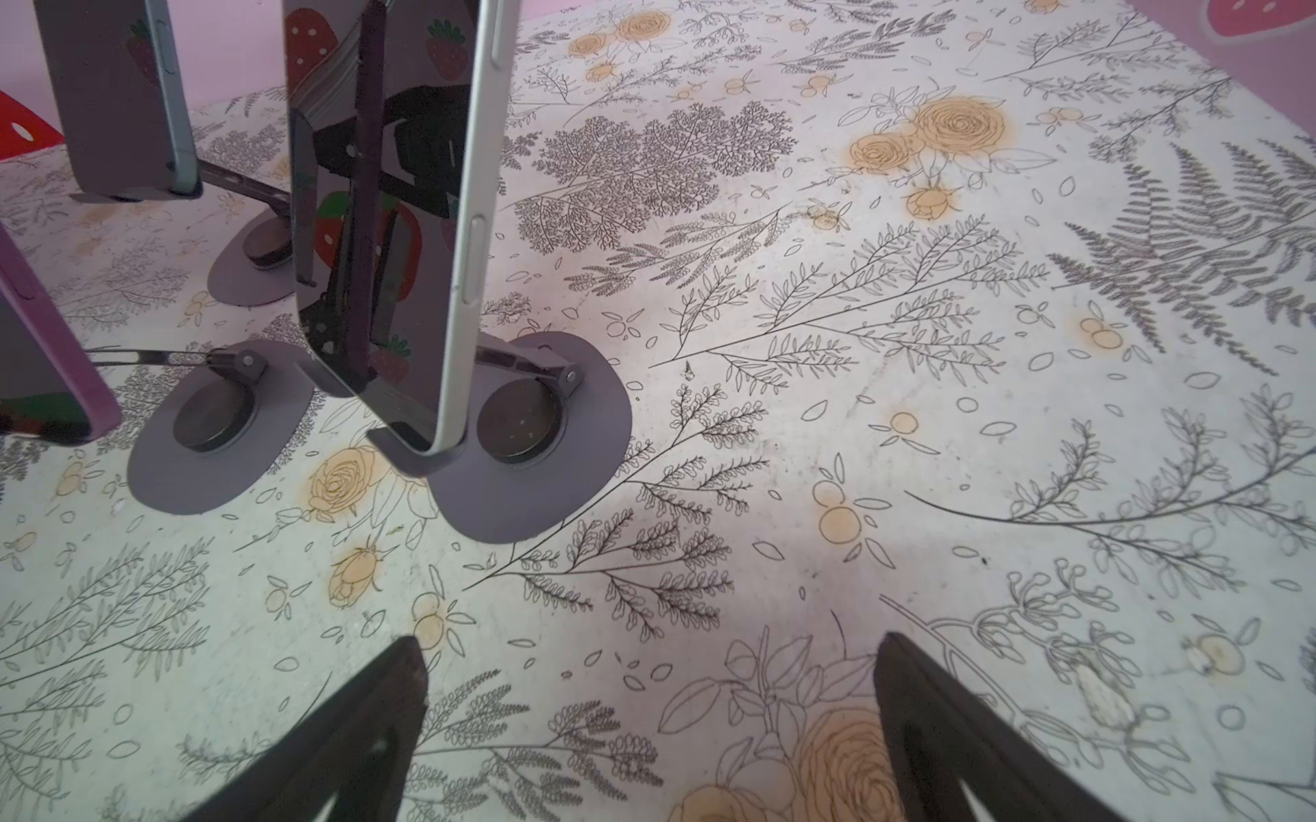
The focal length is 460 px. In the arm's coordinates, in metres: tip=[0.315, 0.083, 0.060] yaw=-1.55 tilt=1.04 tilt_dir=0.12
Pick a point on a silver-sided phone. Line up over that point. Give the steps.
Silver-sided phone: pixel (398, 213)
Going straight down, the gripper lands at: (673, 676)
Gap right in the picture ≈ -0.044 m
Gap up in the picture ≈ 0.077 m
Picture right, in the arm's axes = (cos(yaw), sin(yaw)) = (cos(-1.55), sin(-1.55)) = (0.021, -1.000)
Picture up, in the arm's axes = (-sin(yaw), cos(yaw)) = (1.000, 0.021)
Move = gap right × picture right + gap up × picture up = -0.044 × (0.021, -1.000) + 0.077 × (1.000, 0.021) = (0.076, 0.046) m
Target = tip + move = (0.315, 0.083) + (0.076, 0.046) = (0.391, 0.129) m
Distance to move = √(0.076² + 0.046²) = 0.089 m
Lined up already (within 0.02 m)? 0.089 ≥ 0.02, so no
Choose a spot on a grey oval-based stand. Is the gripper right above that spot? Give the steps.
Grey oval-based stand: pixel (542, 499)
Going straight down, the gripper lands at: (673, 676)
Gap right in the picture ≈ -0.046 m
Gap up in the picture ≈ 0.054 m
Picture right, in the arm's axes = (cos(yaw), sin(yaw)) = (cos(-1.55), sin(-1.55)) = (0.021, -1.000)
Picture up, in the arm's axes = (-sin(yaw), cos(yaw)) = (1.000, 0.021)
Move = gap right × picture right + gap up × picture up = -0.046 × (0.021, -1.000) + 0.054 × (1.000, 0.021) = (0.053, 0.047) m
Target = tip + move = (0.315, 0.083) + (0.053, 0.047) = (0.368, 0.130) m
Distance to move = √(0.053² + 0.047²) = 0.071 m
Lined up (within 0.02 m)? 0.071 ≥ 0.02, so no
